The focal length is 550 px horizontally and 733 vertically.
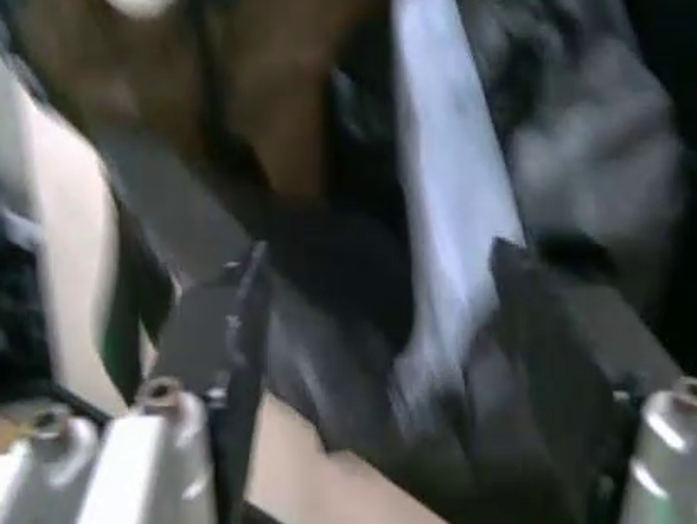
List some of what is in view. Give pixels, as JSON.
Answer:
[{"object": "bag", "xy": [531, 139]}]

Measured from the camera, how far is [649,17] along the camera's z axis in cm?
30.2

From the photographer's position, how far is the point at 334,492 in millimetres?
559

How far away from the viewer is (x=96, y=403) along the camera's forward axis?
2.417 feet

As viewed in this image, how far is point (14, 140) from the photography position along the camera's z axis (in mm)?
935

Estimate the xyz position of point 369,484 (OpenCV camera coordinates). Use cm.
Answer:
(2.0, 16.3, 53.2)

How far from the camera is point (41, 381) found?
792 mm

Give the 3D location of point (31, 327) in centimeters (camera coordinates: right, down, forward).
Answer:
(-51.3, 8.0, 85.5)

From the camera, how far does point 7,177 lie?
96.6 cm

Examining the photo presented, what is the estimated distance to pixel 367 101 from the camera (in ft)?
1.187

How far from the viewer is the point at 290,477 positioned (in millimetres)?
585
